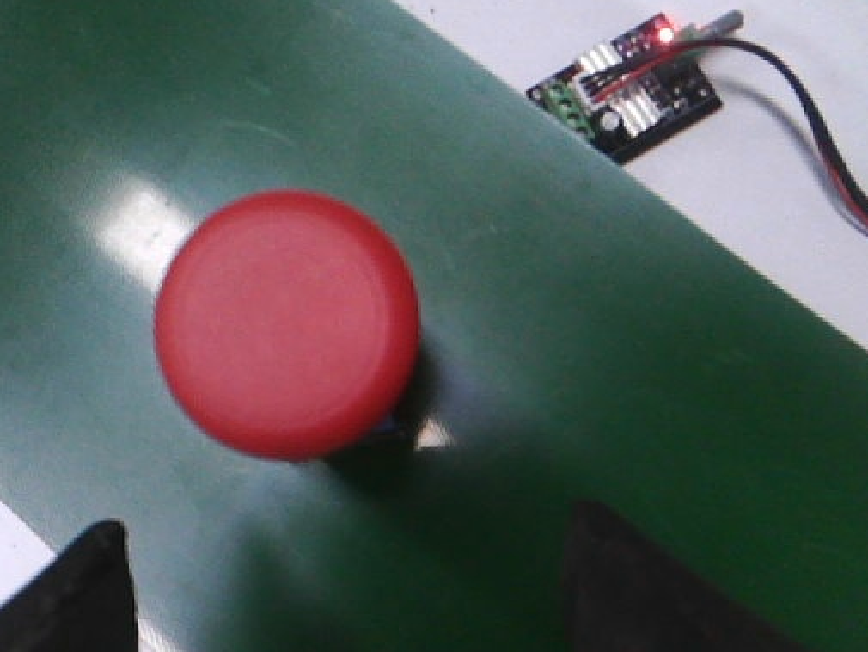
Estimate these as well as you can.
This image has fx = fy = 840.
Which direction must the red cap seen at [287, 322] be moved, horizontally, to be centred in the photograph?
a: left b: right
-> b
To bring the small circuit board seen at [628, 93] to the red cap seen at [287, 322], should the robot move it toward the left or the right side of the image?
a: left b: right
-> a
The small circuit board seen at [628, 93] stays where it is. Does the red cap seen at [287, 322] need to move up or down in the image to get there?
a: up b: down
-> a
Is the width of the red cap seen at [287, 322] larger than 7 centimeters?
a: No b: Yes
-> a
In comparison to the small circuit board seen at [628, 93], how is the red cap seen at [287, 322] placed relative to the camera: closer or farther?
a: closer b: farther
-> a
